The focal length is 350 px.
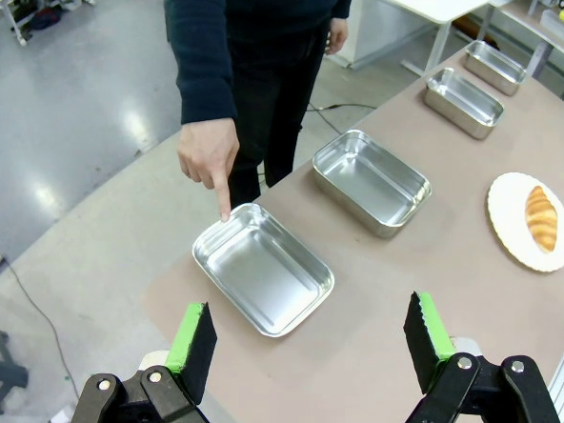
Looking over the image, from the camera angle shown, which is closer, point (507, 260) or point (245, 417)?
point (245, 417)

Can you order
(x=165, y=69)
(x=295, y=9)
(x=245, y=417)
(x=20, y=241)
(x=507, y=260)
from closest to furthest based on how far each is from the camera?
(x=245, y=417)
(x=507, y=260)
(x=295, y=9)
(x=20, y=241)
(x=165, y=69)

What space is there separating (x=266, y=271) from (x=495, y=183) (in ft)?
1.56

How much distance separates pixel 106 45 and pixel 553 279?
3.20 metres

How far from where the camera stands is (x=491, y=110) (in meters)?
0.70

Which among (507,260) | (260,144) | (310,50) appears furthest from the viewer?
(260,144)

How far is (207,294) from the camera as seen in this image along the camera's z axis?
49.5 centimetres

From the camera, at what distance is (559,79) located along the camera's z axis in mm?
2397

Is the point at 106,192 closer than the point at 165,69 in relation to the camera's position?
Yes

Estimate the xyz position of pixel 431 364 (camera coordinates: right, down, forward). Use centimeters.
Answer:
(4.8, 4.9, 9.7)

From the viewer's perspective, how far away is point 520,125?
71.0 centimetres

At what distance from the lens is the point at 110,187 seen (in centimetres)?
169.9

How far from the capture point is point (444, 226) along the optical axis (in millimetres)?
559

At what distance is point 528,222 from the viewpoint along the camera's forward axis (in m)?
0.55

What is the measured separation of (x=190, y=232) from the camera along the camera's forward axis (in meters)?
1.56

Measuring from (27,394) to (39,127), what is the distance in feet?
5.76

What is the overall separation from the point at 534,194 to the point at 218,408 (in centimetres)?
116.6

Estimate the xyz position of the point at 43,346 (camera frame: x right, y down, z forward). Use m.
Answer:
(-1.098, 0.615, 1.234)

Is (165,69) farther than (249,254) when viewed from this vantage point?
Yes

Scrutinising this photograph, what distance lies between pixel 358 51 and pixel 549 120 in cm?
157.8

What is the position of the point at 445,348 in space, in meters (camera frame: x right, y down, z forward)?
(0.053, 0.044, 0.097)

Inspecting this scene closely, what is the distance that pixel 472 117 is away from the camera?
25.03 inches

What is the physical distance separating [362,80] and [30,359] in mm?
2461
